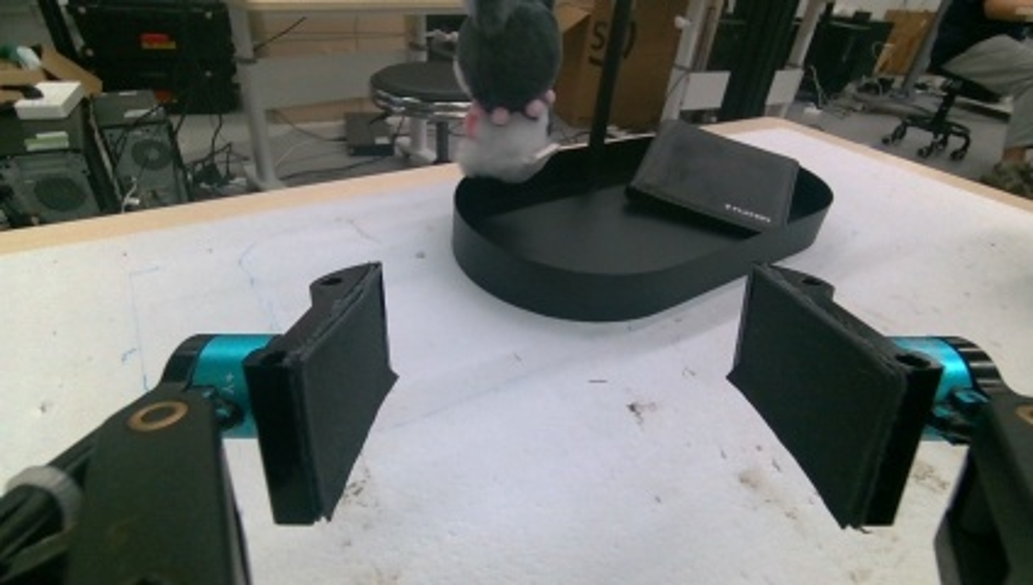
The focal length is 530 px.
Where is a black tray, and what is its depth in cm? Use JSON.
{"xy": [585, 252], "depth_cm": 33.5}
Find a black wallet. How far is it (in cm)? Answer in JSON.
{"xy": [727, 179], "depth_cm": 39.6}
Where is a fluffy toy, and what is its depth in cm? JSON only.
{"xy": [510, 42], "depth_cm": 28.4}
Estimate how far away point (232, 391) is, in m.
0.076
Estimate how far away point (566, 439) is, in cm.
21.2
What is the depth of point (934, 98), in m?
3.378
